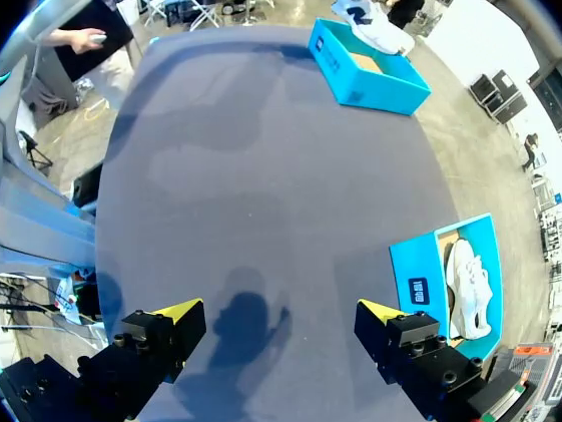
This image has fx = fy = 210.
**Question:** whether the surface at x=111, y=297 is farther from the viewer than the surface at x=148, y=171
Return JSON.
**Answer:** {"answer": false}

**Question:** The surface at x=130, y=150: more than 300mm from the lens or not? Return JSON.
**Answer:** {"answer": true}

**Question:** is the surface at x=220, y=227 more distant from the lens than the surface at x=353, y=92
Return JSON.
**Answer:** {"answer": false}

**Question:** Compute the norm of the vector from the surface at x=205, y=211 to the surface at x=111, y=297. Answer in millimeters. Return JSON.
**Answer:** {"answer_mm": 277}

